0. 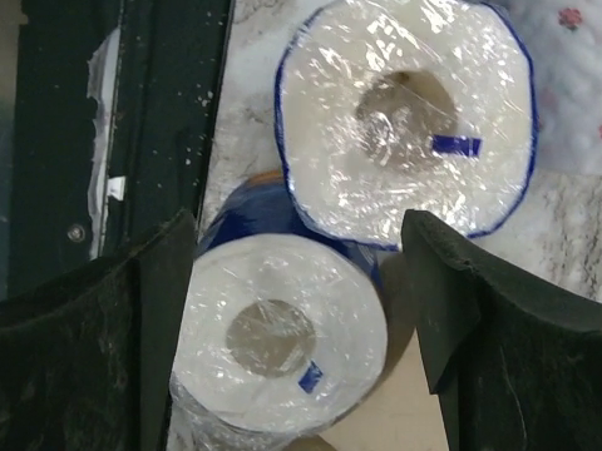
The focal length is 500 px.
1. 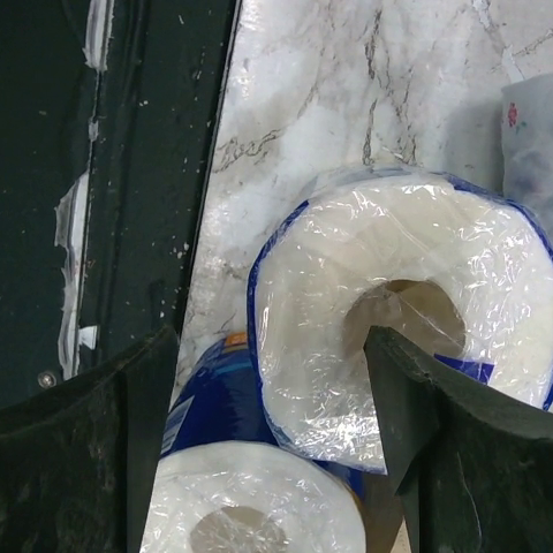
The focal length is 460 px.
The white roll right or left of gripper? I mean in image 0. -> right
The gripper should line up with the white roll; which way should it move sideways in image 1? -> right
